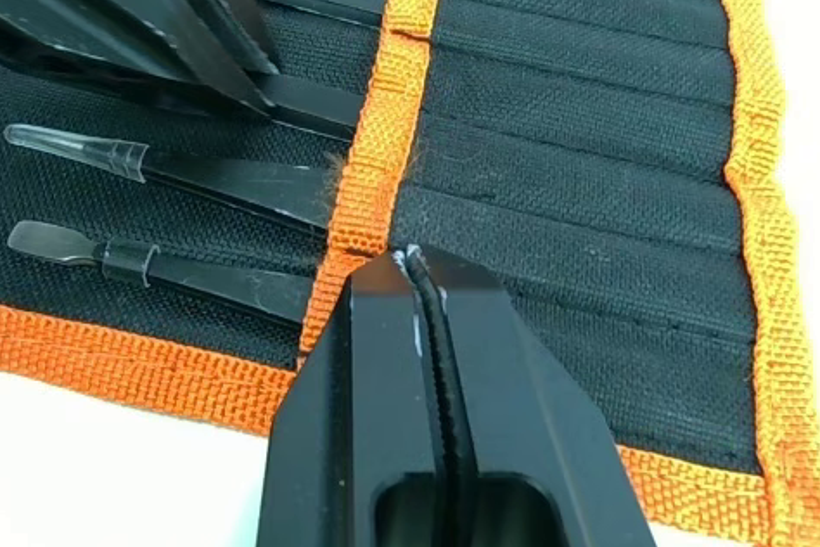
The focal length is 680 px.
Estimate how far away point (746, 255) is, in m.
0.109
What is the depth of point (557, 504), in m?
0.056
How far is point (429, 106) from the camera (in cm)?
12.3
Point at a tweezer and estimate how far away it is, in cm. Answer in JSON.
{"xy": [275, 296], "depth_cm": 10.4}
